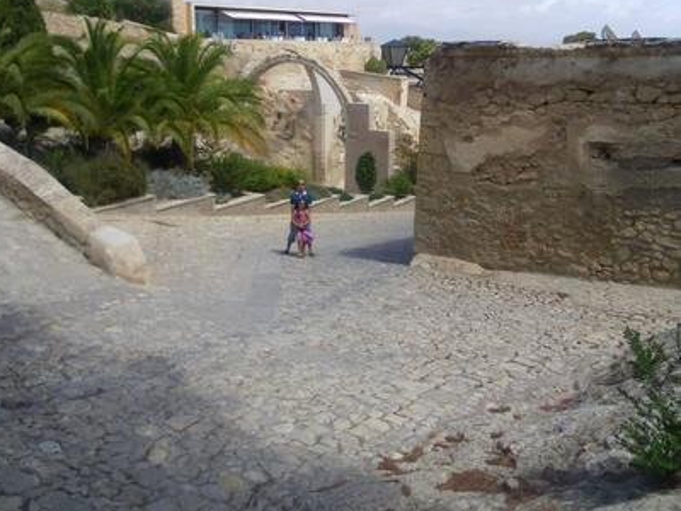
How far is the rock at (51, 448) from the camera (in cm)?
385.9
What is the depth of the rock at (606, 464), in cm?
325.5
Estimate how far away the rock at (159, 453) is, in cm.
394.5
